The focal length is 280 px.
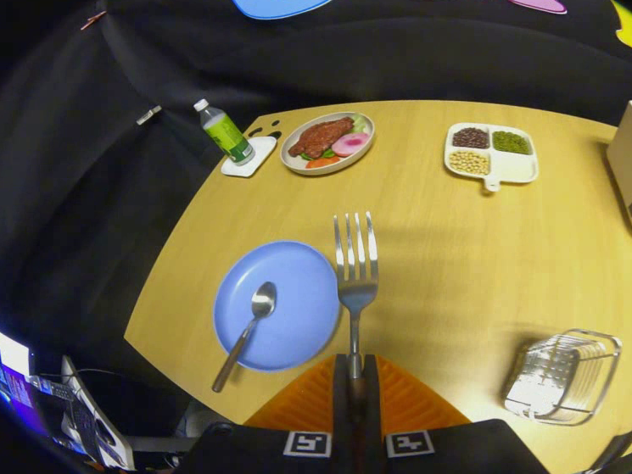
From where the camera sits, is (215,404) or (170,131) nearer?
(215,404)

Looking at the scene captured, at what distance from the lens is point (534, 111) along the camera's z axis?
1.350 feet

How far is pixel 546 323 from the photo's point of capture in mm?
219

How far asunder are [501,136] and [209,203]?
0.642m

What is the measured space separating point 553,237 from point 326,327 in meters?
0.331

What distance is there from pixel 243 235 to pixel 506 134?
0.540 m

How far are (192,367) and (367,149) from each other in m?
0.555

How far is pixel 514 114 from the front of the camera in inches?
16.95

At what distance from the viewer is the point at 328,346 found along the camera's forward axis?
326 mm

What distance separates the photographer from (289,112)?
31.46 inches

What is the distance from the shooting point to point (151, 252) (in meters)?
0.939

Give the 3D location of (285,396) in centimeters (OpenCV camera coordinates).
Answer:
(-1.5, 7.3, 9.5)

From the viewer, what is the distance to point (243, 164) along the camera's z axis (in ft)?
2.182

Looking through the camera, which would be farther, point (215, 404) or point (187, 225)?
point (187, 225)

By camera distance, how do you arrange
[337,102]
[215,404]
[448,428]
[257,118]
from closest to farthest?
[448,428]
[215,404]
[337,102]
[257,118]

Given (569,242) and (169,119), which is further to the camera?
(169,119)

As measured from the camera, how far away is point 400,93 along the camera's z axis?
0.613 metres

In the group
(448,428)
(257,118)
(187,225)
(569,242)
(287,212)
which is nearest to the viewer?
(448,428)

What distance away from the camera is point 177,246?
23.06 inches

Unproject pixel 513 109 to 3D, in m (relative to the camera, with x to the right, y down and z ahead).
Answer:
(0.420, -0.339, 0.440)

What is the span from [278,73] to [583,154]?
0.792m

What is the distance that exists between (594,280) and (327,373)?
1.138 ft

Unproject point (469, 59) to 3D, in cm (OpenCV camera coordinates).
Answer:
(31.7, -46.9, 42.8)
